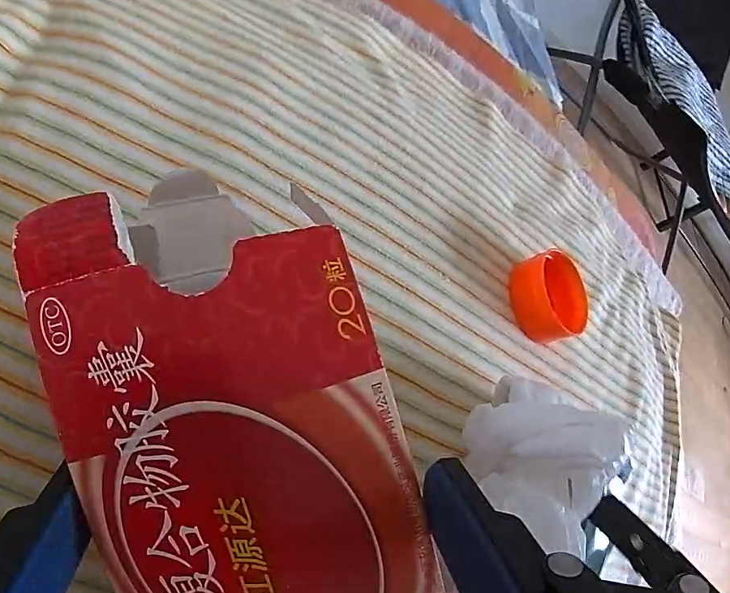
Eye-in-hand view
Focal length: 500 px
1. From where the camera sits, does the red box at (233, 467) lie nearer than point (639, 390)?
yes
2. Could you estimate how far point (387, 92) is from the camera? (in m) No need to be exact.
0.24 m
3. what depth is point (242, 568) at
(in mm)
90 mm
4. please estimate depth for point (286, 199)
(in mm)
182 mm
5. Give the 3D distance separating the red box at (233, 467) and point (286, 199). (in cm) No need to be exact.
11 cm
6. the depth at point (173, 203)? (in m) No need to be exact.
0.11 m
